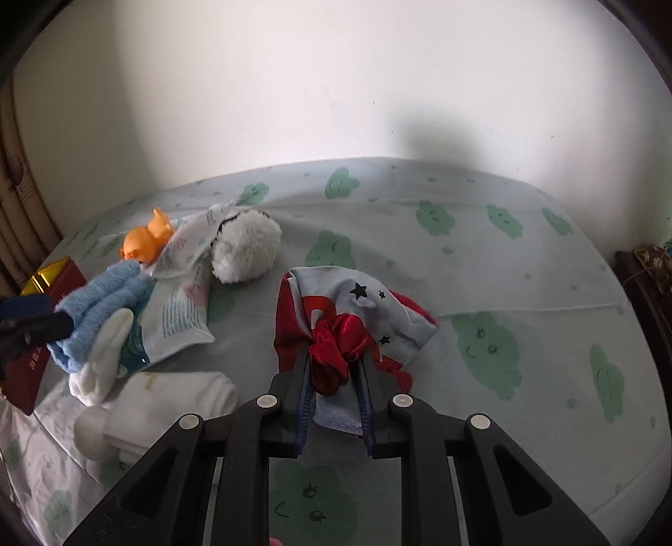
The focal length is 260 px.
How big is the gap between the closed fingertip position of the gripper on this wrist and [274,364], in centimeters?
4.9

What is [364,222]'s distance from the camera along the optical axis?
25.8 centimetres

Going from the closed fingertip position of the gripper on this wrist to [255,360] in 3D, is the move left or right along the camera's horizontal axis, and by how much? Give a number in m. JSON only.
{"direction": "left", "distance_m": 0.052}

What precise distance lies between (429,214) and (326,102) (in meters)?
0.22

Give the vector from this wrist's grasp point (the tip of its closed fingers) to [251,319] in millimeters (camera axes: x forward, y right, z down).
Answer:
(53, -62, -11)

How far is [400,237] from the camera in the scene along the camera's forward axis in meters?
0.24

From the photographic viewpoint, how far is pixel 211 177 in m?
0.40

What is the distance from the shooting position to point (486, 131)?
28.5 centimetres

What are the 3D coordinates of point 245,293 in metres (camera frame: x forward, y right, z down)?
(0.202, -0.073, 0.006)

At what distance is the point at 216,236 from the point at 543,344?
26.2cm

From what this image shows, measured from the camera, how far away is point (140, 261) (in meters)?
0.24

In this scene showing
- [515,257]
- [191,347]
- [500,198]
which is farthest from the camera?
[500,198]

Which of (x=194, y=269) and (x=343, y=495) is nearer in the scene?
(x=343, y=495)

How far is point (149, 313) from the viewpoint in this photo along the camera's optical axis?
0.15 meters

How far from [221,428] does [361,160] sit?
372 mm

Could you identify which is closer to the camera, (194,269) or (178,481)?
(178,481)

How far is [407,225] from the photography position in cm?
25.0

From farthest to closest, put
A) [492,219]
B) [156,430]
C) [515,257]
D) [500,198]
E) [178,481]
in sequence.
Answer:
[500,198], [492,219], [515,257], [156,430], [178,481]

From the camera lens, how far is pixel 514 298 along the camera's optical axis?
0.17 m

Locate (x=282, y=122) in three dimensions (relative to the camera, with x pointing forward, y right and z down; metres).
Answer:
(0.327, -0.079, -0.244)

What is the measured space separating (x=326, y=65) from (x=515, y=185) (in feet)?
1.08

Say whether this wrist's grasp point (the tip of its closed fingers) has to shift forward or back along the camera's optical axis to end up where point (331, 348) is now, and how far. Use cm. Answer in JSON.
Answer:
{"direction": "back", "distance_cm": 2.7}

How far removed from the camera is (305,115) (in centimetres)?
31.6

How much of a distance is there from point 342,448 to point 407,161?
0.36 metres

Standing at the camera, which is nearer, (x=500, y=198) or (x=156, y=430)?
(x=156, y=430)

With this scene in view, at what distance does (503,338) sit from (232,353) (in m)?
0.19

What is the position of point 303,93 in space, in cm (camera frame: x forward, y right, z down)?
(29.2, -4.4, -27.2)
